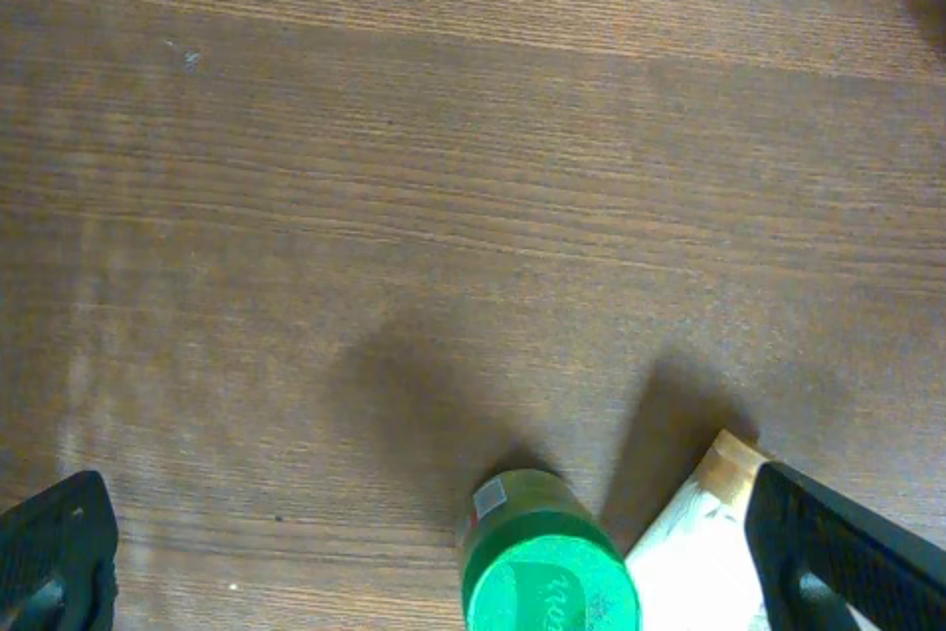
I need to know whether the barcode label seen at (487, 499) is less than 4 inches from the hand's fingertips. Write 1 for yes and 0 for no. 0
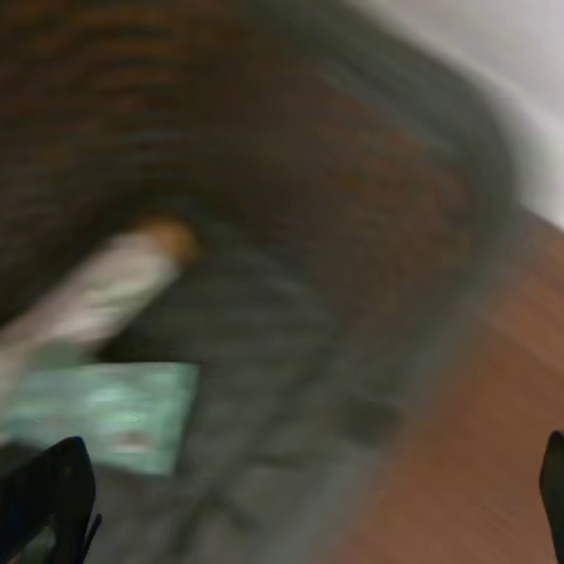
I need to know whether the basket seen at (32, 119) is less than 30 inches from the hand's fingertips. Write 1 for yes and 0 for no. 1
